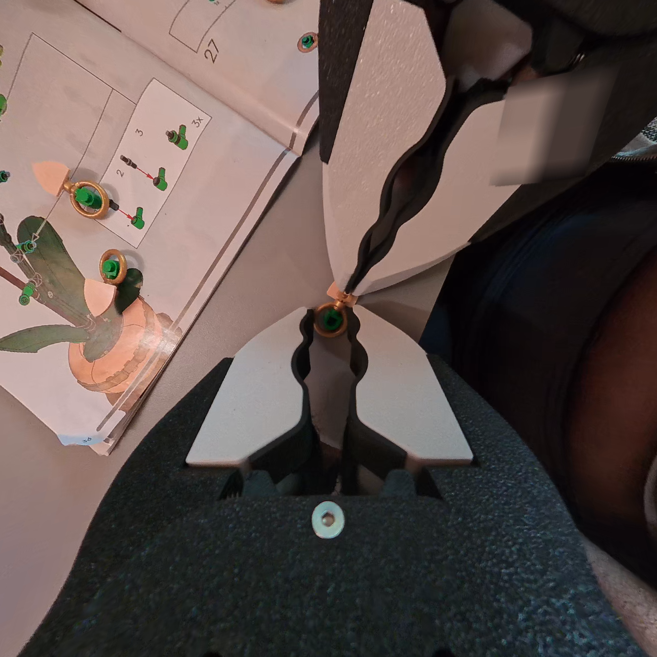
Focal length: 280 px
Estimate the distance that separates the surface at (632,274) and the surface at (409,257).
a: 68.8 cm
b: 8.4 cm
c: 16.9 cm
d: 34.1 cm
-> c
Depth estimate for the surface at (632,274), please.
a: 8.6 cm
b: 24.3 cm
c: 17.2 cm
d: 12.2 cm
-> c
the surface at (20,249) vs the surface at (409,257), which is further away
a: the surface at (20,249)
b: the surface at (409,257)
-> a
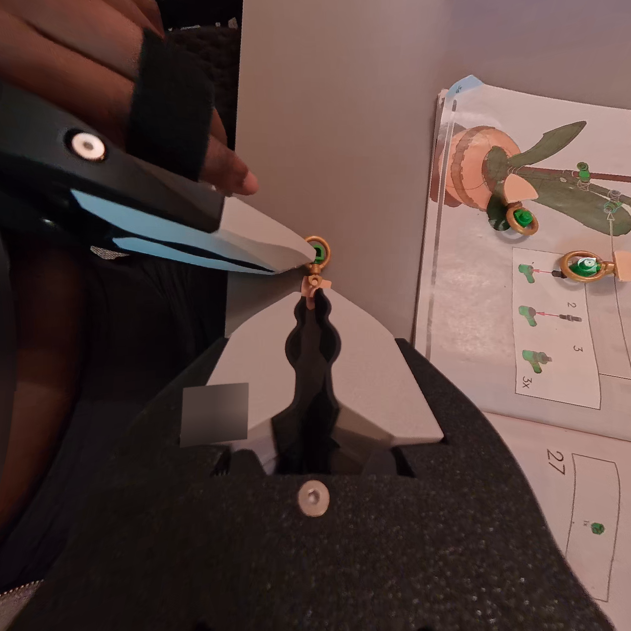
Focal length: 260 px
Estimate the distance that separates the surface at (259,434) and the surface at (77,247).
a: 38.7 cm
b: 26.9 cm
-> b
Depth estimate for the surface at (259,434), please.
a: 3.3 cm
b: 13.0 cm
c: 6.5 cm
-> c
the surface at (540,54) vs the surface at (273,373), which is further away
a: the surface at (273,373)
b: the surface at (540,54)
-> b
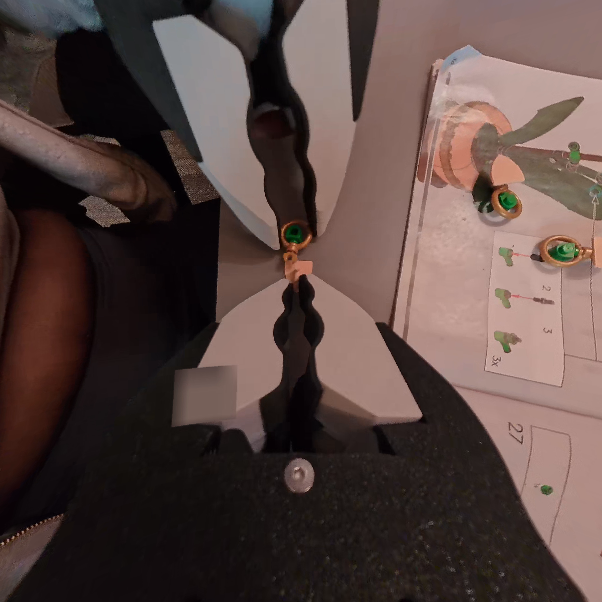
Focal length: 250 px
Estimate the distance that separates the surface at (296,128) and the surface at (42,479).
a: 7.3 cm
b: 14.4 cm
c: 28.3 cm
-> c
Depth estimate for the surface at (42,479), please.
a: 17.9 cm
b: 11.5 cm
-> a
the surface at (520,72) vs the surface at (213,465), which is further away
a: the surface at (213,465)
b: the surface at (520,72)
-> b
